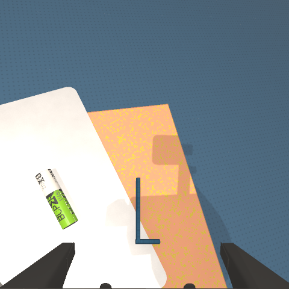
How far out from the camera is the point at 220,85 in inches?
63.32

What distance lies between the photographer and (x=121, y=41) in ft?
4.993

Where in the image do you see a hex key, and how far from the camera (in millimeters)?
[138, 219], 304 millimeters

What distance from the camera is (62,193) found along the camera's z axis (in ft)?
0.930

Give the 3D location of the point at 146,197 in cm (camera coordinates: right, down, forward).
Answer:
(0.2, 6.5, 32.3)

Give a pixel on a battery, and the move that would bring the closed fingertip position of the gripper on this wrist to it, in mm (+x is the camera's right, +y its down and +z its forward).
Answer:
(56, 199), offset (-95, -4, 119)

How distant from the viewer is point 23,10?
1.411 meters

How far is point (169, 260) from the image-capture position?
303mm

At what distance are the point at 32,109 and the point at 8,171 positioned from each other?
82 mm

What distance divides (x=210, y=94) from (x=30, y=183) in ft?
4.643

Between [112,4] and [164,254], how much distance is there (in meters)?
1.652

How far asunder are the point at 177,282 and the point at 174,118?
117.5 centimetres

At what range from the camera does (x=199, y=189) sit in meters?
1.311

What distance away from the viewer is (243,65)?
5.682ft

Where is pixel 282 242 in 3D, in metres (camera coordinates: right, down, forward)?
(0.702, 0.502, 1.329)

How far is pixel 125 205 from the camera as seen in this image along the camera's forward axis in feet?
1.022
